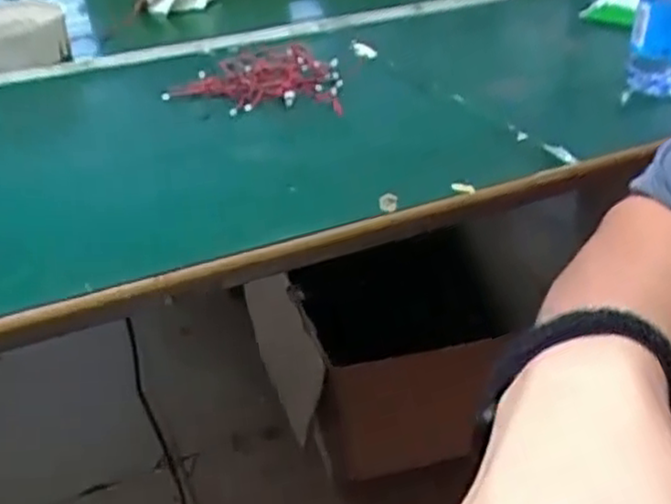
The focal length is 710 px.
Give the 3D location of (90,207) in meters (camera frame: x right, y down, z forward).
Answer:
(-0.314, -0.057, 0.897)

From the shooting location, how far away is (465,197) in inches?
20.90

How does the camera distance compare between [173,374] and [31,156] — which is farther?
[173,374]

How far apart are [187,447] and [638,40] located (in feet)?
3.20

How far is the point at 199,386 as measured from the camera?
1.23m

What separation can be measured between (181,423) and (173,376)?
10.7 centimetres

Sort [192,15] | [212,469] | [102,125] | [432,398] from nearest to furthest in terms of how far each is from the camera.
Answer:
[102,125] < [192,15] < [432,398] < [212,469]

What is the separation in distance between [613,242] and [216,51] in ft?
1.87

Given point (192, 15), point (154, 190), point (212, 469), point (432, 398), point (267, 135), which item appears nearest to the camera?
point (267, 135)

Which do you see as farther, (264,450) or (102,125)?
(264,450)

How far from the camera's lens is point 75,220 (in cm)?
91.2

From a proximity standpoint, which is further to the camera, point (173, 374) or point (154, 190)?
point (173, 374)

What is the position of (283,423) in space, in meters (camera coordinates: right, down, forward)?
(-0.098, 0.317, 1.363)

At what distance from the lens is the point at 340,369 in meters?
1.05

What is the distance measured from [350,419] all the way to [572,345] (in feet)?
2.86

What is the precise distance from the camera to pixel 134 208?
2.973 ft

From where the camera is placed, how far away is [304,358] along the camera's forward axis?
52.50 inches

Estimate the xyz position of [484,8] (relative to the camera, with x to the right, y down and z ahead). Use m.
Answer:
(0.209, -0.342, 0.986)

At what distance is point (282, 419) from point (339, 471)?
0.27m

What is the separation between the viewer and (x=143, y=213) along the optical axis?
3.002 ft

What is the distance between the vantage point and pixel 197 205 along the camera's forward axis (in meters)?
0.85

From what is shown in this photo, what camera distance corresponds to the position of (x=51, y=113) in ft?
2.54

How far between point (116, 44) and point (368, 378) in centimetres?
59.1
